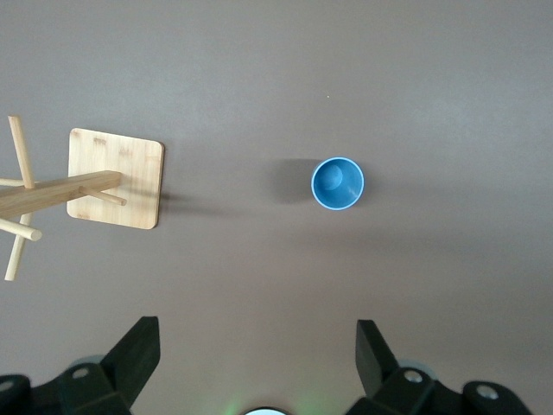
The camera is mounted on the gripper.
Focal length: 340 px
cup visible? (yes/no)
Yes

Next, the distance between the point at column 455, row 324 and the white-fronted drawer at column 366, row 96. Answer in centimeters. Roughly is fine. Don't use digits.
Not in view

